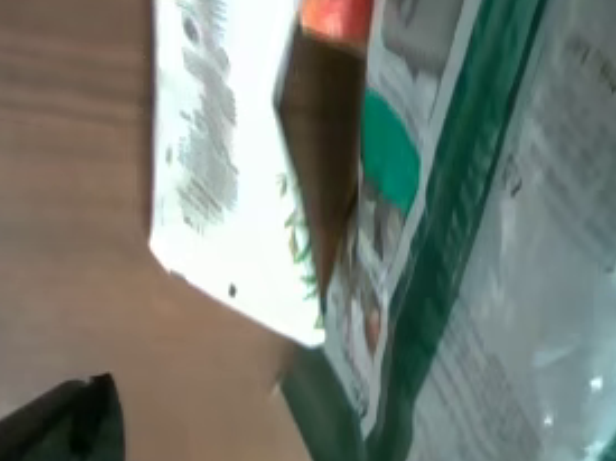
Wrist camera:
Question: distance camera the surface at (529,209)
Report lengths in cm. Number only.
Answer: 13.0

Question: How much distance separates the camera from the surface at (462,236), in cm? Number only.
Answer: 15.3

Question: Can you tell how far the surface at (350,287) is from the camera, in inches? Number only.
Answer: 8.6

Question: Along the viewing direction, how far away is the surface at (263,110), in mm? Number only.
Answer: 188

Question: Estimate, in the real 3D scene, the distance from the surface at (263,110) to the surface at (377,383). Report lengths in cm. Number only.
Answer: 8.3

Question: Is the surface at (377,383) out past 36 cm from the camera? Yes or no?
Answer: no

